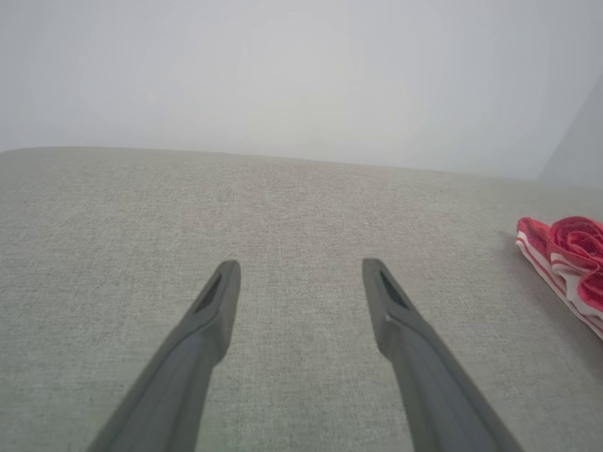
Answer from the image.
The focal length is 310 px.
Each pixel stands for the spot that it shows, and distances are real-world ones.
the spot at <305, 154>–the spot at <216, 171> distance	0.27 m
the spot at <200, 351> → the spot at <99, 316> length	0.16 m
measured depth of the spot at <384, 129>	0.58 m
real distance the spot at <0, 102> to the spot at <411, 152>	0.74 m
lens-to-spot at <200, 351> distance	0.07 m
